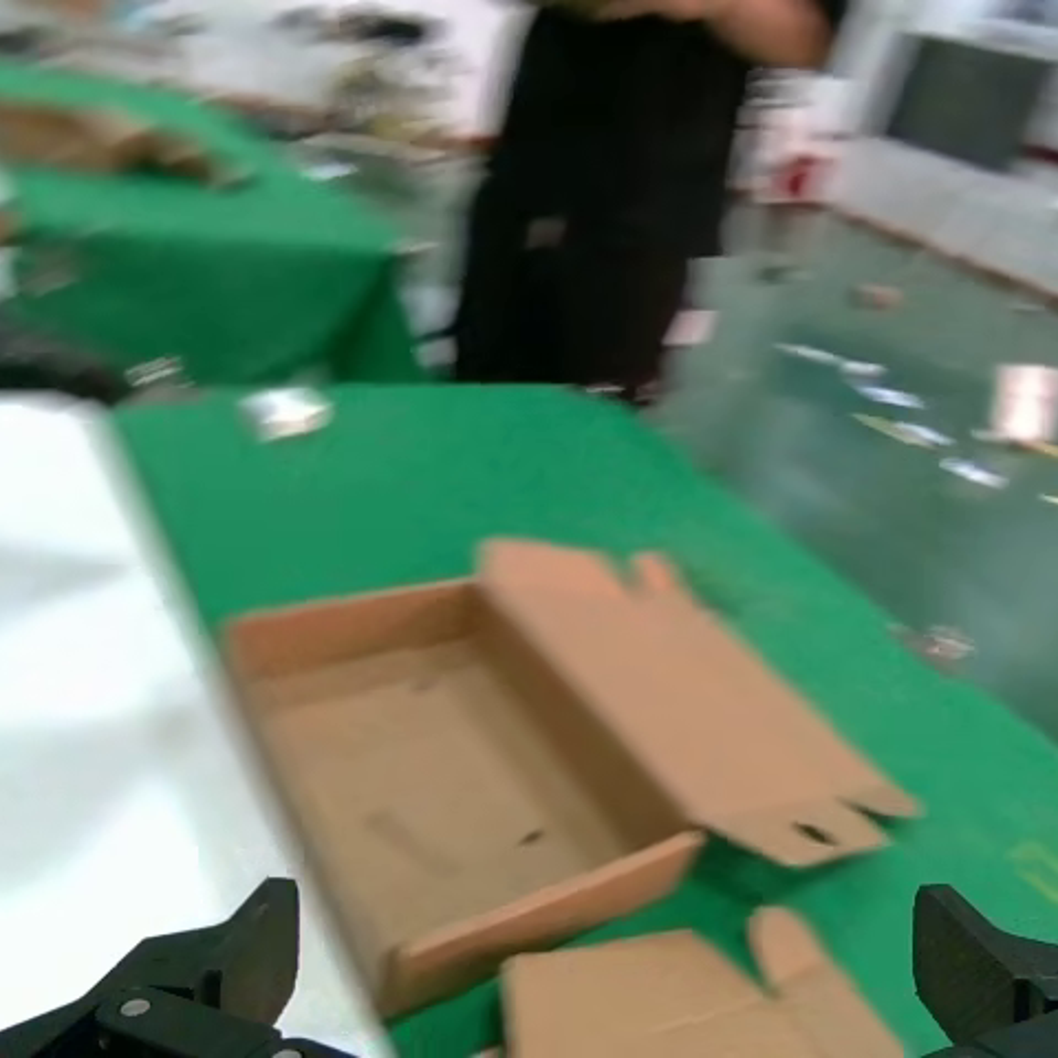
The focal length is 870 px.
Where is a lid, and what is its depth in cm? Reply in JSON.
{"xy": [735, 743], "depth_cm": 57.6}
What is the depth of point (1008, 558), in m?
2.896
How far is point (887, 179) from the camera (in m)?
6.455
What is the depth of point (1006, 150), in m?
5.803
